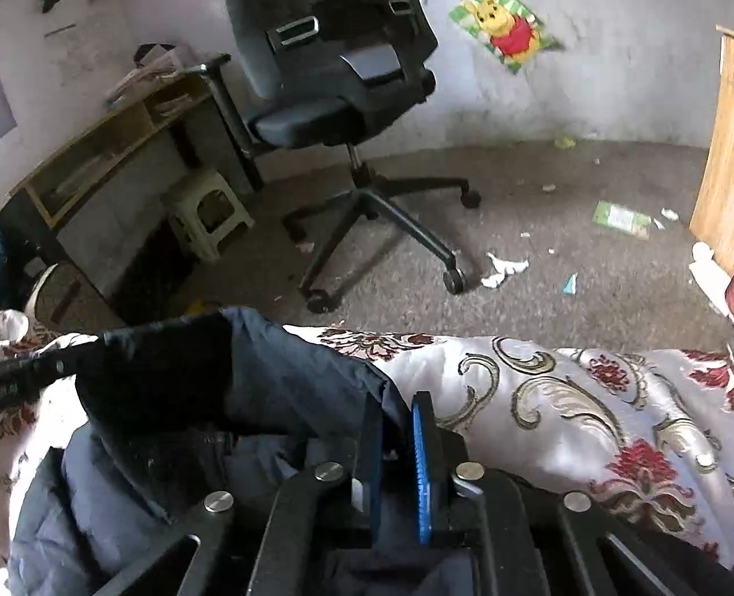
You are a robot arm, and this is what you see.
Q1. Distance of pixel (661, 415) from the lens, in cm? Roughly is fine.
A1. Roughly 16 centimetres.

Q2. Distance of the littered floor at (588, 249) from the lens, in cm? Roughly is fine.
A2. Roughly 88 centimetres.

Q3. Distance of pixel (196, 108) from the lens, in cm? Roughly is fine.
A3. Roughly 120 centimetres.

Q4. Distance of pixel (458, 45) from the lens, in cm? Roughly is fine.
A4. Roughly 115 centimetres.

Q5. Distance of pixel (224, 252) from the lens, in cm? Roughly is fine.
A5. Roughly 136 centimetres.

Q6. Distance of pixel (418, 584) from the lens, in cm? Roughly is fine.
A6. Roughly 12 centimetres.

